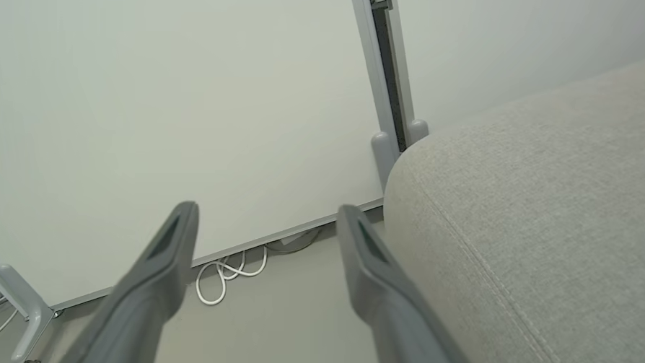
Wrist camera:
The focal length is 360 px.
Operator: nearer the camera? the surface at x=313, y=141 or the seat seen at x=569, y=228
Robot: Looks like the seat seen at x=569, y=228.
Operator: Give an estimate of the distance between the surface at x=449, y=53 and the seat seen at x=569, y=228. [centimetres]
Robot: That's roughly 53.7 centimetres.
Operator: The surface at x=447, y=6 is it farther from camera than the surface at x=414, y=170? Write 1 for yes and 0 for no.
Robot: 1
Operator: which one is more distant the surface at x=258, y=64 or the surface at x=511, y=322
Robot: Probably the surface at x=258, y=64.
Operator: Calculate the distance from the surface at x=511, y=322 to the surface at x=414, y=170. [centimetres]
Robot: Approximately 22.0 centimetres.
